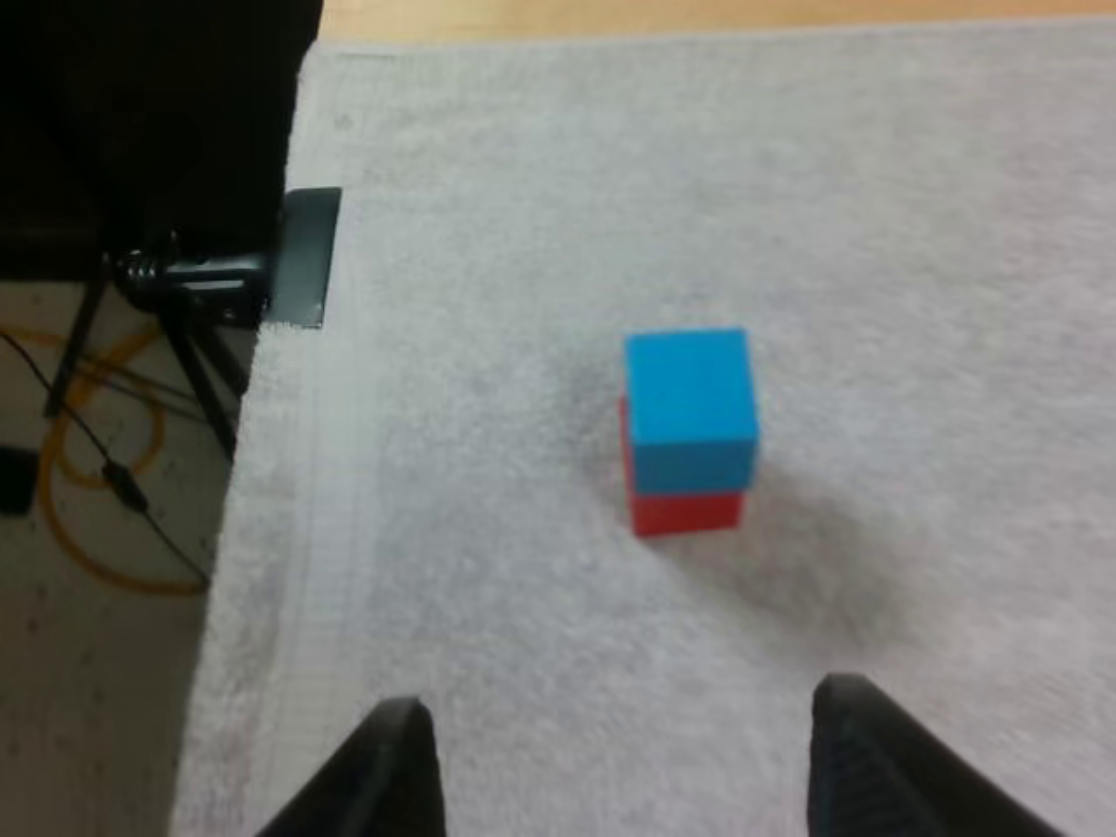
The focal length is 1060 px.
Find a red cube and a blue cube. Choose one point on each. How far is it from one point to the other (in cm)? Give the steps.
Red cube: at (689, 510), depth ≈ 36.1 cm
Blue cube: at (693, 407), depth ≈ 31.7 cm
Gap across the image ≈ 3.4 cm
Depth gap = 36.1 - 31.7 = 4.4 cm
Distance = √(gap across the image² + depth gap²) = √(3.4² + 4.4²) = 5.6 cm
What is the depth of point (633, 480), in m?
0.336
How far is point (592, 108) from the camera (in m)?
0.476
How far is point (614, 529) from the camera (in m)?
0.384
